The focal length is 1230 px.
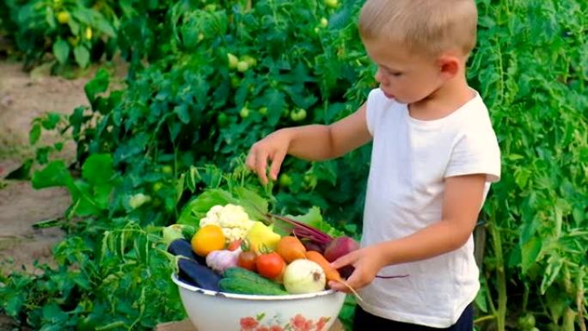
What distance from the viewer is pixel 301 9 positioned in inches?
171

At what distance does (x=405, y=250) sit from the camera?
8.19 ft

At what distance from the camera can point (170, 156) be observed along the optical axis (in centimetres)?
466

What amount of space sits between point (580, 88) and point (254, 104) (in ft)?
3.67

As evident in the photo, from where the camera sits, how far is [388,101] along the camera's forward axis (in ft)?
8.98

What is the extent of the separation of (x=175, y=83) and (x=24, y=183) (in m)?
1.23

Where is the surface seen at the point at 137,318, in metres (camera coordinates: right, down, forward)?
(-0.46, 0.45, 3.63)

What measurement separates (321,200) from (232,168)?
0.32m

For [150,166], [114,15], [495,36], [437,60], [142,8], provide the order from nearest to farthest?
[437,60] → [495,36] → [150,166] → [142,8] → [114,15]

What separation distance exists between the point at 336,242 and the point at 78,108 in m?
2.93

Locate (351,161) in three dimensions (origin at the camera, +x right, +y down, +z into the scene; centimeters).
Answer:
(19, -1, 402)

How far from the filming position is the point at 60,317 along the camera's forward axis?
13.0 feet

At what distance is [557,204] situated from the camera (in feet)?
12.3

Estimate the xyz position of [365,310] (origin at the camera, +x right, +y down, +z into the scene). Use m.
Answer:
(0.16, 0.33, 2.83)

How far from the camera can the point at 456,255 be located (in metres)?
2.70

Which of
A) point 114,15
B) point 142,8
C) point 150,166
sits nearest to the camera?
point 150,166

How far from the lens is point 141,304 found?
3.51m

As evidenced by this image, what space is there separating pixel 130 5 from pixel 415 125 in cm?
498

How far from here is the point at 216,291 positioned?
2564mm

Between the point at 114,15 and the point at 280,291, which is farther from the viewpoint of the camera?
the point at 114,15

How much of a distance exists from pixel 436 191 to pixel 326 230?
2.10 ft

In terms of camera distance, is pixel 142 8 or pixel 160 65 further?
pixel 142 8

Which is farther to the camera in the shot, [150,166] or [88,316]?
[150,166]
